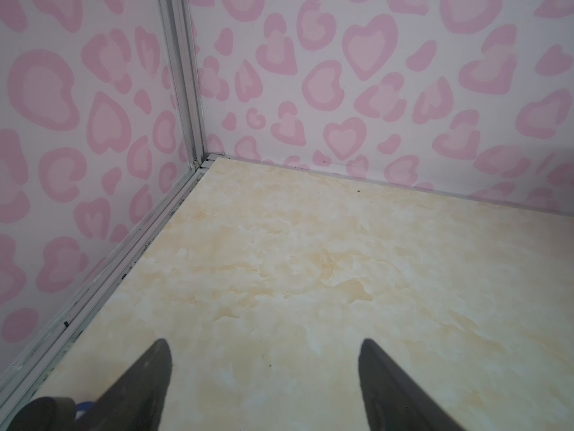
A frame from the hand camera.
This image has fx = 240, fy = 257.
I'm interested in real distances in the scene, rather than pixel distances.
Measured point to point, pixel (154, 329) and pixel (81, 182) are twenty centimetres apart.
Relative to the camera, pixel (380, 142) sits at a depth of forty-five centimetres.
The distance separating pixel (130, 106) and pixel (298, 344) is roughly thirty-seven centimetres.
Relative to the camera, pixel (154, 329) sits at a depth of twenty-three centimetres.
